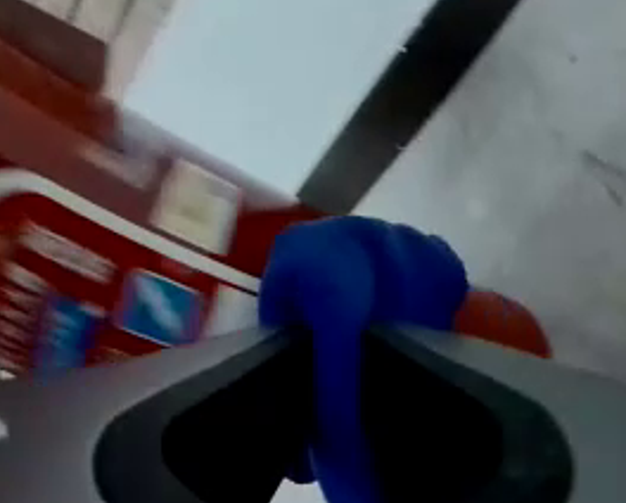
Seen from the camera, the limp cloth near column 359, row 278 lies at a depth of 0.109 m.
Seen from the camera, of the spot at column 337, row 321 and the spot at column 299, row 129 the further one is the spot at column 299, row 129.
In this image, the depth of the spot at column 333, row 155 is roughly 0.451 m.
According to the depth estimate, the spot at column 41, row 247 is 0.095 m from the camera.
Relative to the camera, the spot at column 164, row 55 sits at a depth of 0.385 m.
